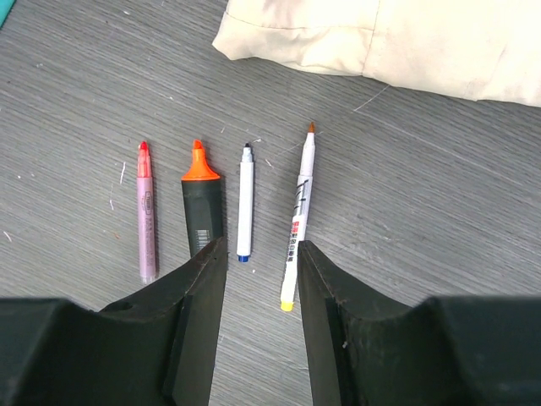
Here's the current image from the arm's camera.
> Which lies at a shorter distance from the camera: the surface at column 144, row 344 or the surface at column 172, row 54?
the surface at column 144, row 344
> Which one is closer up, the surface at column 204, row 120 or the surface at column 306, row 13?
the surface at column 306, row 13
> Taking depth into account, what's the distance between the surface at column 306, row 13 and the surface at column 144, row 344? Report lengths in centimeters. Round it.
approximately 19 cm
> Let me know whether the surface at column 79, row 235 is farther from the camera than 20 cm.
yes
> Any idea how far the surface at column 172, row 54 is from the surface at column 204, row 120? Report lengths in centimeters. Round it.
approximately 5 cm
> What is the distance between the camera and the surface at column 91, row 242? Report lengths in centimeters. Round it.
approximately 26 cm
